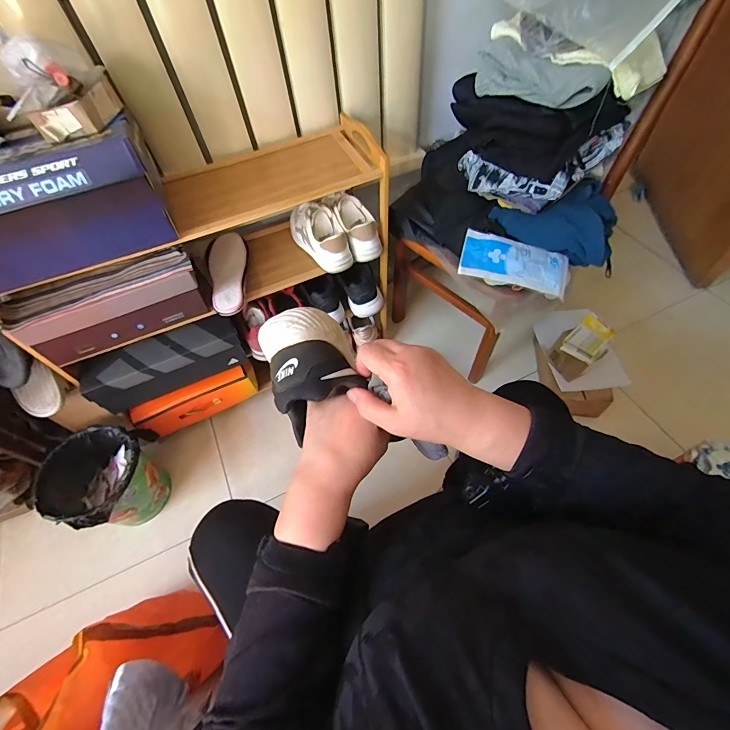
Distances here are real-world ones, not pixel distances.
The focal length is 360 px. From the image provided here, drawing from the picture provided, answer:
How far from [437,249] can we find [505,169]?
21.3cm

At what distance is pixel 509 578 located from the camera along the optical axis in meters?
0.247

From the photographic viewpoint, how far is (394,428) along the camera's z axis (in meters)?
0.337

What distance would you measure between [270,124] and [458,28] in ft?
1.588

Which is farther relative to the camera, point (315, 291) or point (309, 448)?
point (315, 291)

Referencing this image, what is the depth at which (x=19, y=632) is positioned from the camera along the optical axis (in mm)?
873

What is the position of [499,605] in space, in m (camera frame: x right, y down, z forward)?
(0.085, 0.152, 0.229)

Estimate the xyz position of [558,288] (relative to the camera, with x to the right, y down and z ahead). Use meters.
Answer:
(0.400, -0.159, 0.751)

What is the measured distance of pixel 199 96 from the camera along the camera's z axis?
726mm

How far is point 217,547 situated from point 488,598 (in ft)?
1.350

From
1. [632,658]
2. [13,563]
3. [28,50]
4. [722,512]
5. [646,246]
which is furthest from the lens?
[646,246]

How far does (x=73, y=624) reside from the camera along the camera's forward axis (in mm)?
853

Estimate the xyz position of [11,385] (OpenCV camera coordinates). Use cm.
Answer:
(-70.9, 4.1, 72.8)

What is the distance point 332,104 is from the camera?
32.95 inches

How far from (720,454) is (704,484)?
0.732m

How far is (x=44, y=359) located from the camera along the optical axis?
732 millimetres

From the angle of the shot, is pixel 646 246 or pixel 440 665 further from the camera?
pixel 646 246

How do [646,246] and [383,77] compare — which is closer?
[383,77]

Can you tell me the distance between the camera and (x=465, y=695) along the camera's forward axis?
0.619 ft

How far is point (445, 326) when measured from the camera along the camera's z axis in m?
1.289

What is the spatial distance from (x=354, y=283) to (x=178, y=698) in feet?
2.760

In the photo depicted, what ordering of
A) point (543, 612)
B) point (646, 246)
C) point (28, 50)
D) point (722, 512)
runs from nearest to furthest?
point (543, 612) → point (722, 512) → point (28, 50) → point (646, 246)

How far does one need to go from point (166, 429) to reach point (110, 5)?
0.897 m
